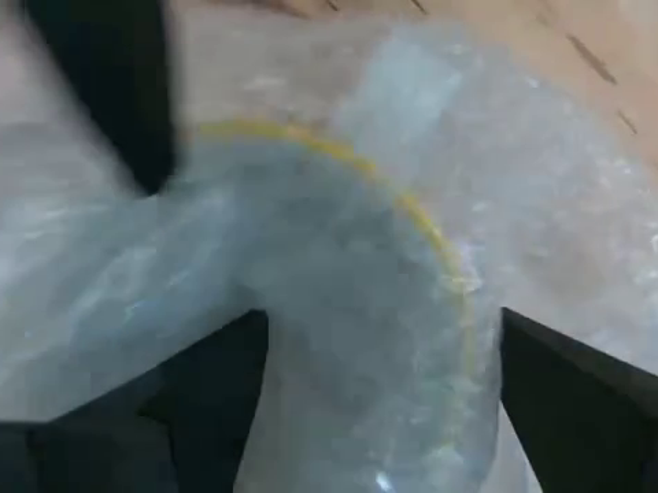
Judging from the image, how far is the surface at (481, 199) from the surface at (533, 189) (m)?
0.021 m
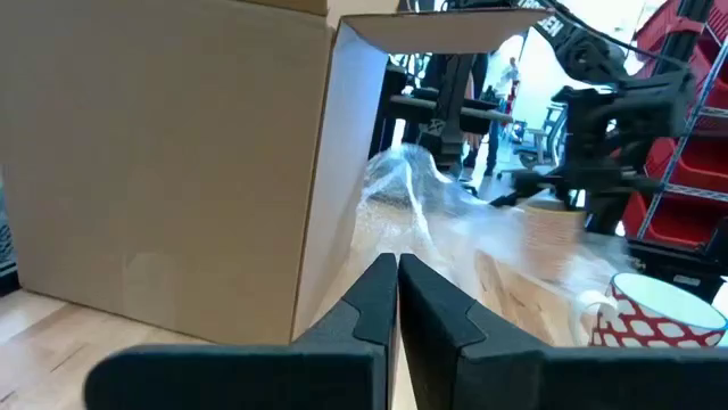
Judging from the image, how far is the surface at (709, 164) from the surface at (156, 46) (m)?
1.339 m
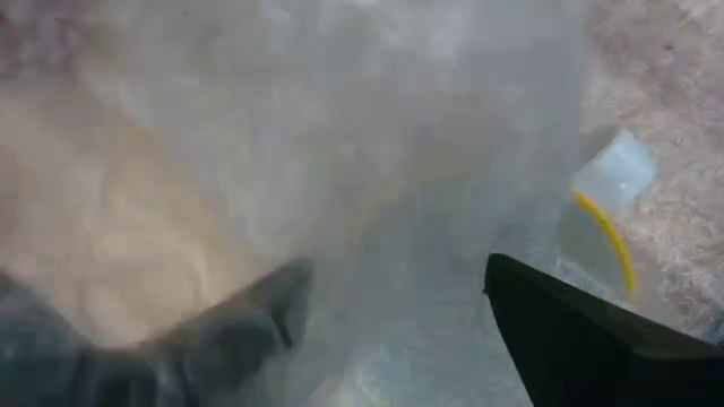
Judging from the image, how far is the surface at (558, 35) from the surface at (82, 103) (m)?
0.275 m
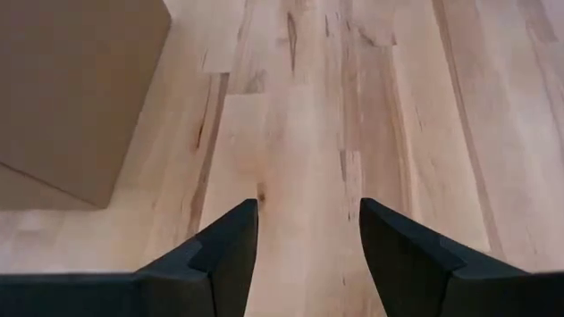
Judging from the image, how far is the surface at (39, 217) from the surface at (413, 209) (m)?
0.333 m
